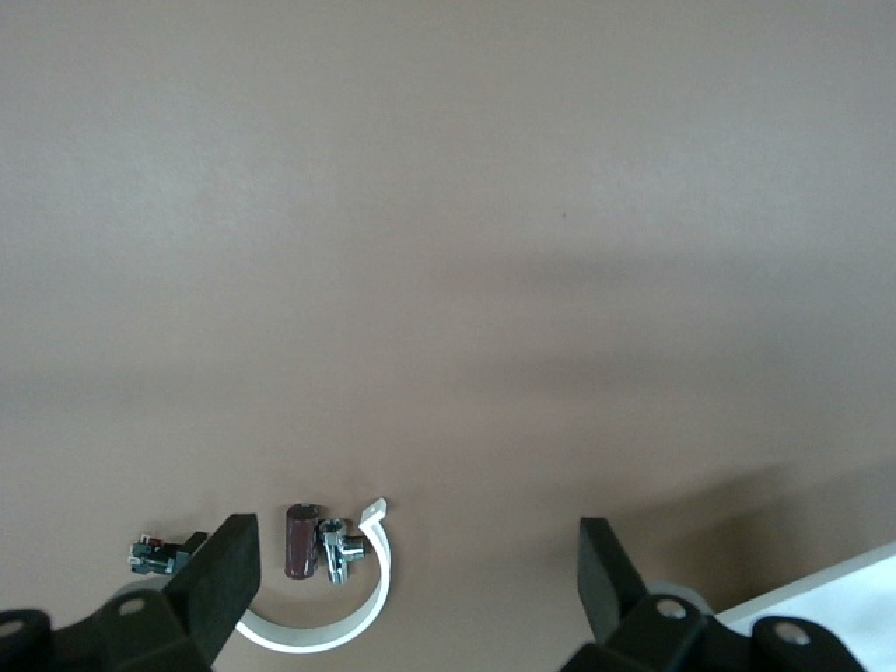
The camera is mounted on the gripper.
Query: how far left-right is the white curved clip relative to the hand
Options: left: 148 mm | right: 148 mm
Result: left: 148 mm
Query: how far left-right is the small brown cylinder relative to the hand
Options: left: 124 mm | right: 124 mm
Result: left: 124 mm
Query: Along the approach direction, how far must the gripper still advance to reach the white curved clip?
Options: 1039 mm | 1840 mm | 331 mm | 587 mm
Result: 331 mm
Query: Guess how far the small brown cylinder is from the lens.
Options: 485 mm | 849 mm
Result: 485 mm
